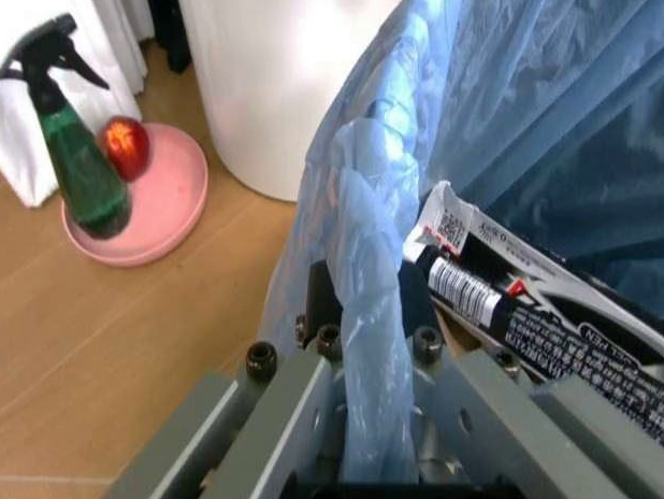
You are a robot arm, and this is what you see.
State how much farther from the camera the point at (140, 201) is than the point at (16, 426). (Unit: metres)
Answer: Approx. 0.139 m.
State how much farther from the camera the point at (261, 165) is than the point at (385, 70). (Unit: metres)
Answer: Approx. 0.406 m.
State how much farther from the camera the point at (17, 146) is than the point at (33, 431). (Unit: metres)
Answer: Approx. 0.075 m.
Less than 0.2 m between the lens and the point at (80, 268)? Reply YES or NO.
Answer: NO.
